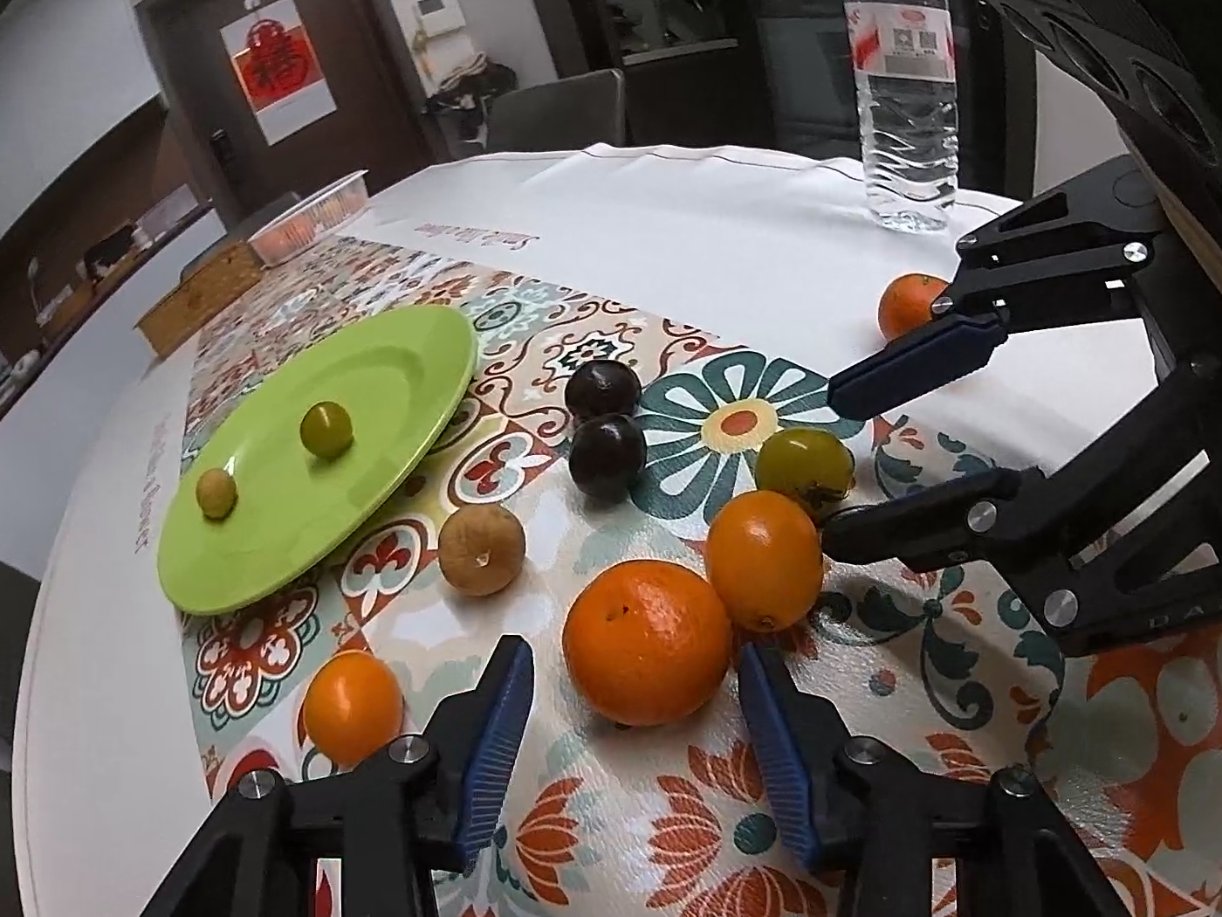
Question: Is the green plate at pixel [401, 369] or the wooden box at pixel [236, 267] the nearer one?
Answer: The green plate.

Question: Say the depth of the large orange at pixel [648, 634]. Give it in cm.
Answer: 11.2 cm.

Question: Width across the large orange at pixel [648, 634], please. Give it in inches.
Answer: 1.5 in.

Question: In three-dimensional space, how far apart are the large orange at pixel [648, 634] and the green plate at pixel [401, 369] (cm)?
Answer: 23.6 cm.

